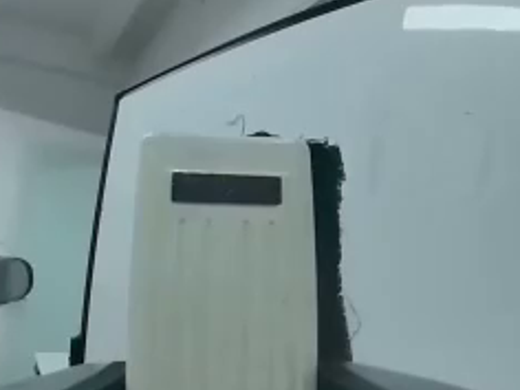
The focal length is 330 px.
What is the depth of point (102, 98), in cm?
288.6
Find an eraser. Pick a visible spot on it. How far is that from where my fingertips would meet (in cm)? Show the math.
Where the fingertips would meet: pixel (199, 360), depth ≈ 10.7 cm
Eraser: pixel (214, 305), depth ≈ 8.9 cm
Forward = object depth - fingertip depth = 8.9 - 10.7 = -1.8 cm
Right of the fingertips ≈ 0.5 cm
Down from the fingertips ≈ -2.5 cm
Straight-line distance = sqrt(forward^2 + right^2 + down^2) = sqrt((-1.8)^2 + 0.5^2 + (-2.5)^2) = 3.1 cm
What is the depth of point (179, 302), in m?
0.09
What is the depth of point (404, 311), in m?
0.32
